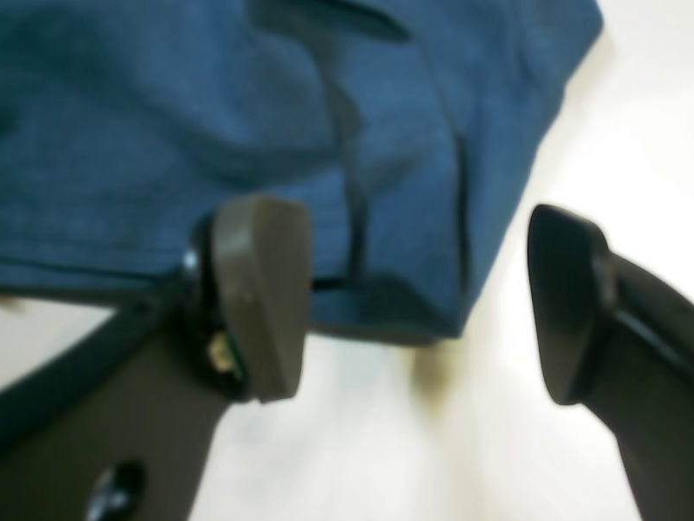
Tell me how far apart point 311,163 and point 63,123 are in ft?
0.26

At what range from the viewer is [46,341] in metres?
0.17

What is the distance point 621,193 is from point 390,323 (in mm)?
84

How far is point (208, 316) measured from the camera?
85 millimetres

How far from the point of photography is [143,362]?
2.87 inches

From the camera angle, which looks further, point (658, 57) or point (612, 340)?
point (658, 57)

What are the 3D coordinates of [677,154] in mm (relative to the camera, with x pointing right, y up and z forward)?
(104, 34, 138)

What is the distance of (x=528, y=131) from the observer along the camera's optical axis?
141mm

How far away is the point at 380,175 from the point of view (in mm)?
148

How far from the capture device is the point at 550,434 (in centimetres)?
14.6

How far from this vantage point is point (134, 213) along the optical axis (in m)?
0.15

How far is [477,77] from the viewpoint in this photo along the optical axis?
14.6cm

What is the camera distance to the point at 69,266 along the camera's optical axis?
0.16 m

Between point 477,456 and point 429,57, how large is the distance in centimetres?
12.8

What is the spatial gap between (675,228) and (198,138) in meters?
0.15

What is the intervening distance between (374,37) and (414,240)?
6.5 centimetres

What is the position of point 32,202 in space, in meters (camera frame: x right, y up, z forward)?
(-0.098, 0.018, 0.166)

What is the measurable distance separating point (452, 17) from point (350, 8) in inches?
1.25

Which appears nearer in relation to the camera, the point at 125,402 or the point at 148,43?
the point at 125,402

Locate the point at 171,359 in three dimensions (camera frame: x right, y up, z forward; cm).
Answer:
(-2.7, -1.6, 8.0)
